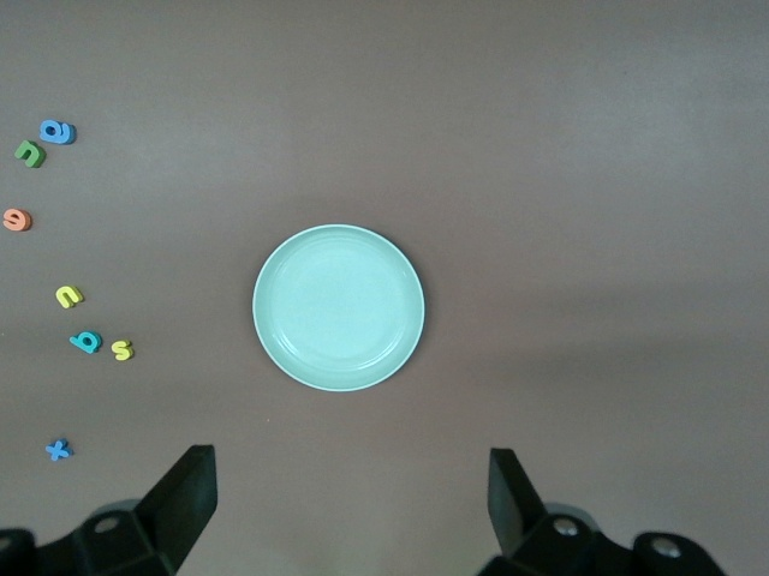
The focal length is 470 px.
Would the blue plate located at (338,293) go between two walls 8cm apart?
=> No.
